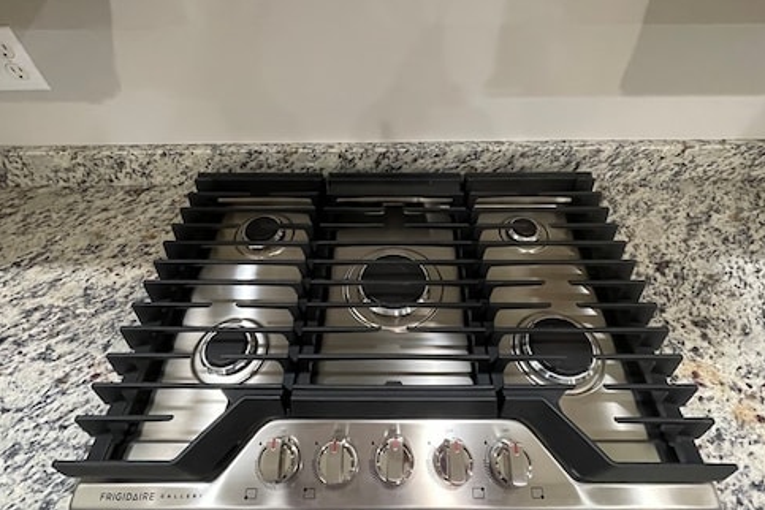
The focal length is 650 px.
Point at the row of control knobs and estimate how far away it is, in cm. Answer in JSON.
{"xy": [393, 463], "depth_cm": 68.4}
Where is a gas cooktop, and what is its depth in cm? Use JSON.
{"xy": [393, 358], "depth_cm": 73.3}
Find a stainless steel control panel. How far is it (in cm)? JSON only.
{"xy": [390, 472], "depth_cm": 67.7}
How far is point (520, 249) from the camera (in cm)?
91.1
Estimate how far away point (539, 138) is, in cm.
100.5
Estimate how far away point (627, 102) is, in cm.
96.1
